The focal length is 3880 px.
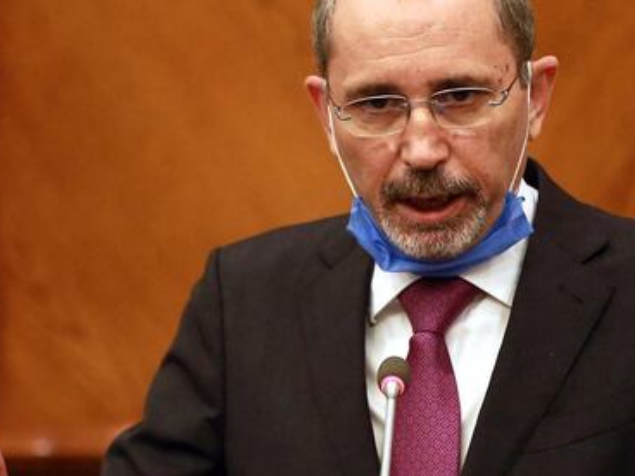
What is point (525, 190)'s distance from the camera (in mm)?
5108

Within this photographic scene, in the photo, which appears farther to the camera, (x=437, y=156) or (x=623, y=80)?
(x=623, y=80)

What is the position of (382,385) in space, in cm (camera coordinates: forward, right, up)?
(415, 7, -16)

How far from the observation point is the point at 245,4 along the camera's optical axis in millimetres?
7270

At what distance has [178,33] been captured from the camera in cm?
730

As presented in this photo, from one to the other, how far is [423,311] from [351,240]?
0.31 meters

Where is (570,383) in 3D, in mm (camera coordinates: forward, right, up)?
(4653, 304, -175)

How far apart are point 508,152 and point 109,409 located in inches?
106

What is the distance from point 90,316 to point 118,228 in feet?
0.57

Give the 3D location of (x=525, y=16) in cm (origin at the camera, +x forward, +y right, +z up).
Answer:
(484, 26, 28)

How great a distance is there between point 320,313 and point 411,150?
390 mm

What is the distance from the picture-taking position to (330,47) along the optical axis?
481 cm

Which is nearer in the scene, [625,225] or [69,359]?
[625,225]

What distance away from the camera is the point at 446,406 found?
462cm

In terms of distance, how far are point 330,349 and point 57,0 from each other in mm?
2603

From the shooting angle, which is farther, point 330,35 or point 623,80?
point 623,80

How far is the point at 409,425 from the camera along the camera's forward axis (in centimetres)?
462

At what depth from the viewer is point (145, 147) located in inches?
288

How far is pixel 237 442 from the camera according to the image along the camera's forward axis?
4.85 meters

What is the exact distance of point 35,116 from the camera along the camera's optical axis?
7.33 metres

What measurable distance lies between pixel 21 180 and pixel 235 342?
2397 mm
